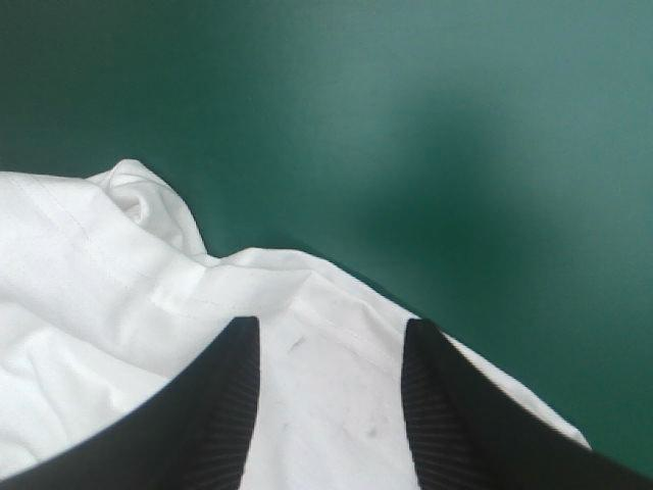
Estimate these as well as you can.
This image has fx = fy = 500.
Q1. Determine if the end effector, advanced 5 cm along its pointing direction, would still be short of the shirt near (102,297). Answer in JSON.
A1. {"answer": true}

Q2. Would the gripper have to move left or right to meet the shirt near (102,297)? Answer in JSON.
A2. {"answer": "left"}

